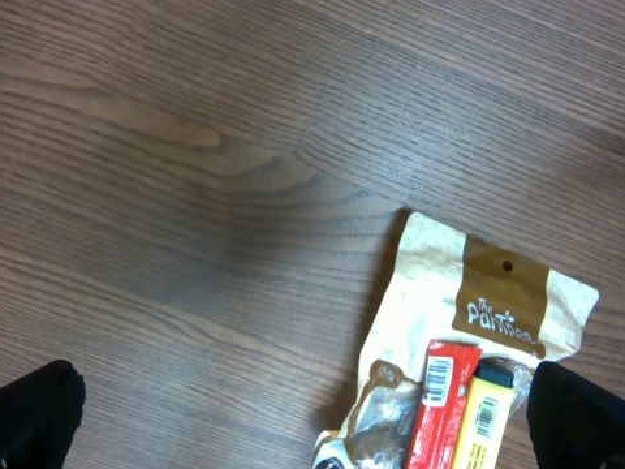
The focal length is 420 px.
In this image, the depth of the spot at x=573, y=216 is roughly 11.4 inches.
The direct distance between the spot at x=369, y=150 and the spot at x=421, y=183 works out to 1.6 inches.
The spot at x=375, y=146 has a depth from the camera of 10.9 inches.
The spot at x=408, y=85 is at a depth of 10.6 inches.
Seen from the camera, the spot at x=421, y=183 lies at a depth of 11.1 inches.
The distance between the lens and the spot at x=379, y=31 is 10.3 inches.
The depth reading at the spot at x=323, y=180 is 11.0 inches.
